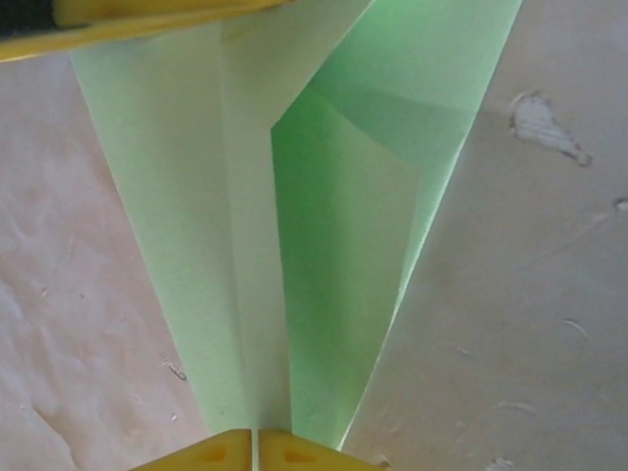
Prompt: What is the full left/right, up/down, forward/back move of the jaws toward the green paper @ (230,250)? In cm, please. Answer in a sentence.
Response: I can touch the green paper @ (230,250) with my fingertips by moving 0.5cm to the left, 3.1cm up and 2.4cm forward.

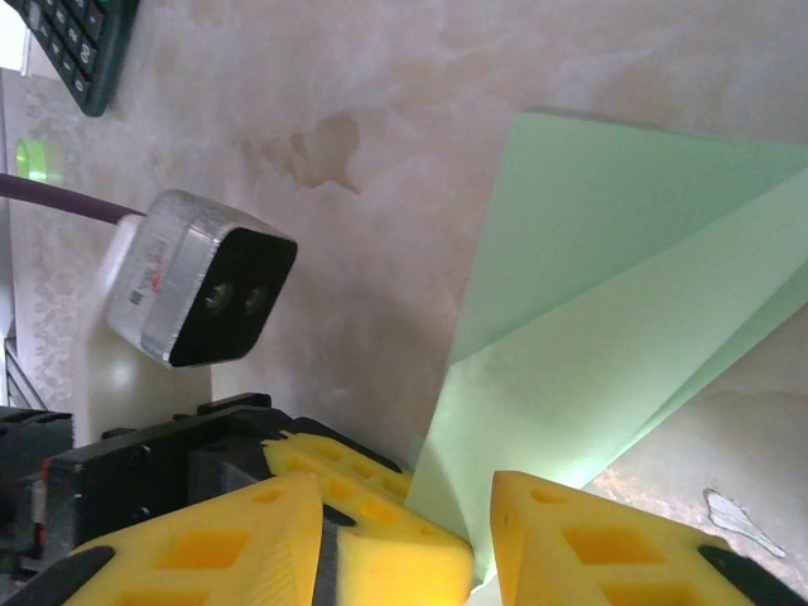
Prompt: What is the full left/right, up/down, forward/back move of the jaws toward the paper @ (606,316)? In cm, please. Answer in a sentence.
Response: I can touch the paper @ (606,316) with my fingertips by moving 4.7cm to the right, 2.0cm up and 3.6cm forward.

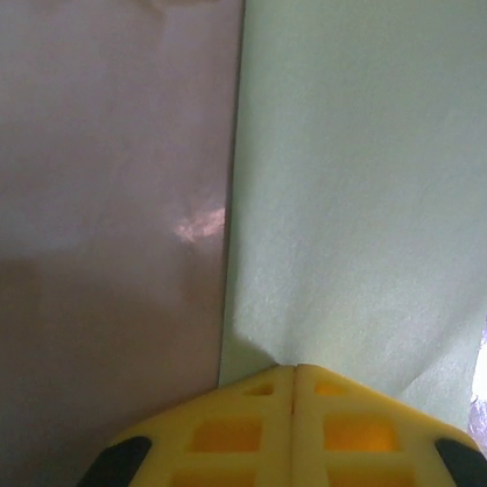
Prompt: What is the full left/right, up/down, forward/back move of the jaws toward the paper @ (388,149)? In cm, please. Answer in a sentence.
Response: I can touch the paper @ (388,149) with my fingertips by moving 1.9cm to the right, 4.6cm up and 1.7cm forward.

